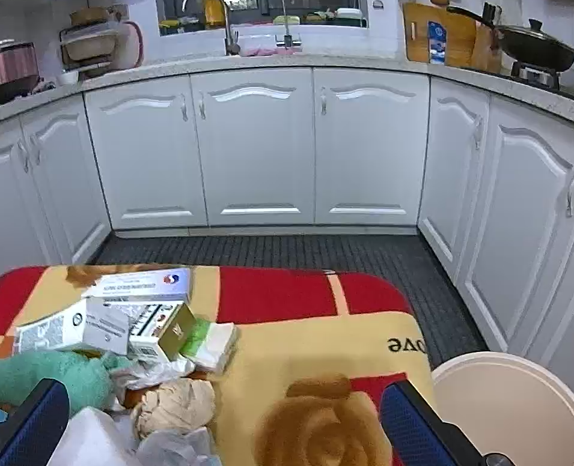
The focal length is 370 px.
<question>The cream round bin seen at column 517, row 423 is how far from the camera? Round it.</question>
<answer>40cm.</answer>
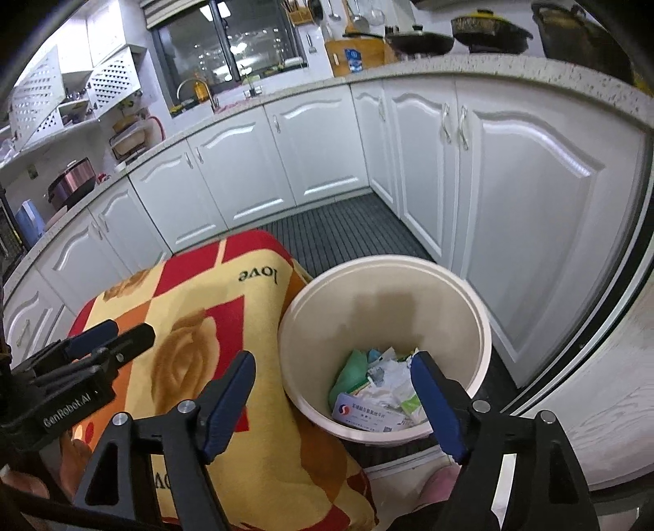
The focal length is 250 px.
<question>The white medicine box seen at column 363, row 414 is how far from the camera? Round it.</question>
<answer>36cm.</answer>
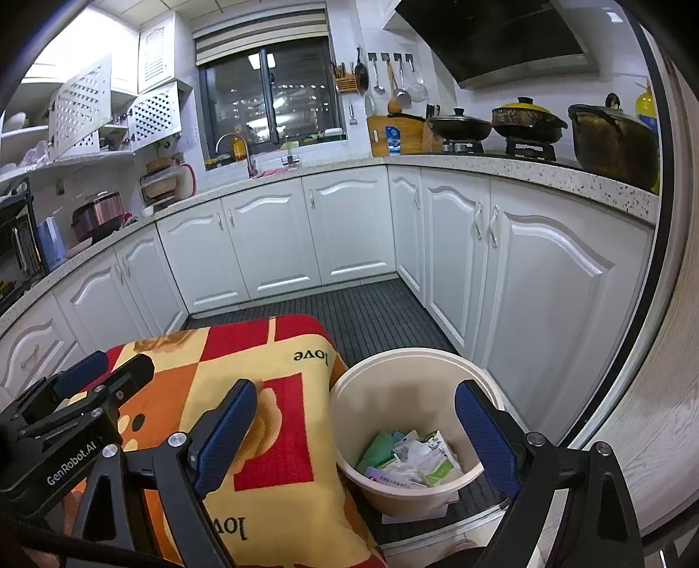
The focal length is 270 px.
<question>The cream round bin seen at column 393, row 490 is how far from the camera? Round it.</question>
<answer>26cm.</answer>
